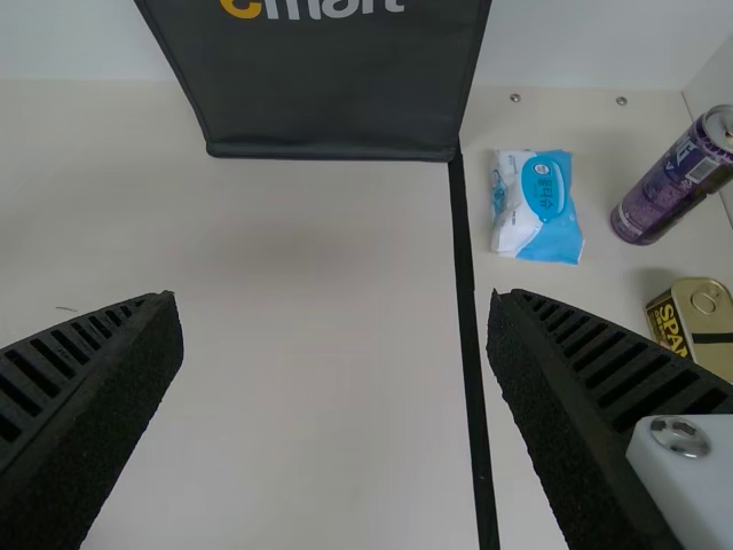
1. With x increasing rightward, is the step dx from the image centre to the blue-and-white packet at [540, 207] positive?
yes
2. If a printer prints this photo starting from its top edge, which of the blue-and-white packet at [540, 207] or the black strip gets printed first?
the blue-and-white packet
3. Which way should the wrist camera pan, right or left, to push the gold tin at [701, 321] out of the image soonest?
left
